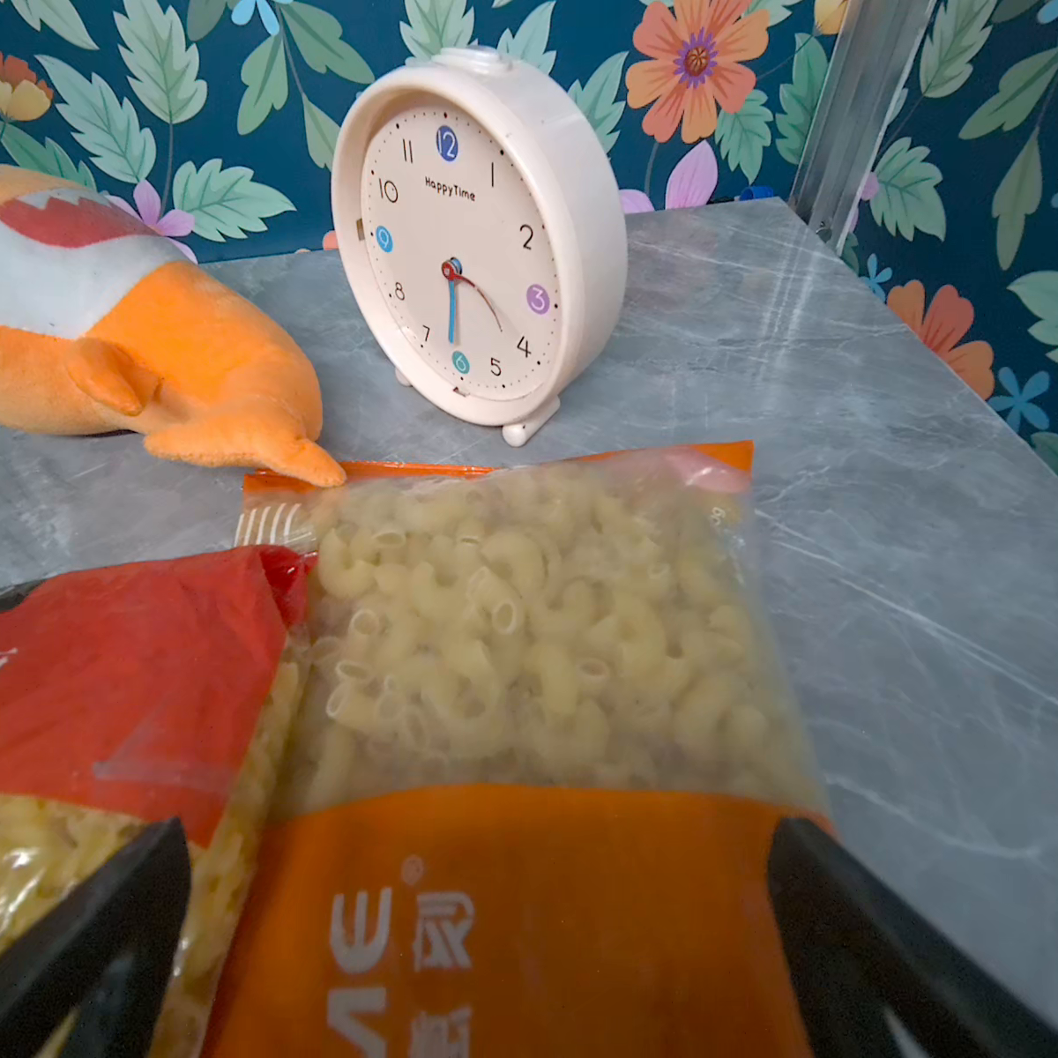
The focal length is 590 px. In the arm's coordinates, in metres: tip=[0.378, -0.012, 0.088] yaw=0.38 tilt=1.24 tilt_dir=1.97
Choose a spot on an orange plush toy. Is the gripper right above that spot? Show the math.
Orange plush toy: pixel (26, 295)
Where the gripper would land: (477, 886)
Gap right in the image ≈ -0.163 m
Gap up in the image ≈ 0.180 m
Image right, in the arm's axes = (cos(yaw), sin(yaw)) = (cos(0.38), sin(0.38)) = (0.929, 0.371)
Image up, in the arm's axes = (-sin(yaw), cos(yaw)) = (-0.371, 0.929)
Move = gap right * image right + gap up * image up = -0.163 * (0.929, 0.371) + 0.180 * (-0.371, 0.929) = (-0.218, 0.107) m
Goal = tip + move = (0.378, -0.012) + (-0.218, 0.107) = (0.160, 0.095) m
Length of the move = sqrt((-0.218)^2 + 0.107^2) = 0.243 m
Lined up (within 0.02 m)? 0.243 >= 0.02, so no
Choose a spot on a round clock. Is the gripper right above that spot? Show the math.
Round clock: pixel (478, 211)
Where the gripper would land: (477, 886)
Gap right in the image ≈ 0.007 m
Gap up in the image ≈ 0.189 m
Image right, in the arm's axes = (cos(yaw), sin(yaw)) = (cos(0.38), sin(0.38)) = (0.929, 0.371)
Image up, in the arm's axes = (-sin(yaw), cos(yaw)) = (-0.371, 0.929)
Move = gap right * image right + gap up * image up = 0.007 * (0.929, 0.371) + 0.189 * (-0.371, 0.929) = (-0.064, 0.178) m
Goal = tip + move = (0.378, -0.012) + (-0.064, 0.178) = (0.314, 0.166) m
Length of the move = sqrt((-0.064)^2 + 0.178^2) = 0.189 m
Lined up (within 0.02 m)? 0.189 >= 0.02, so no
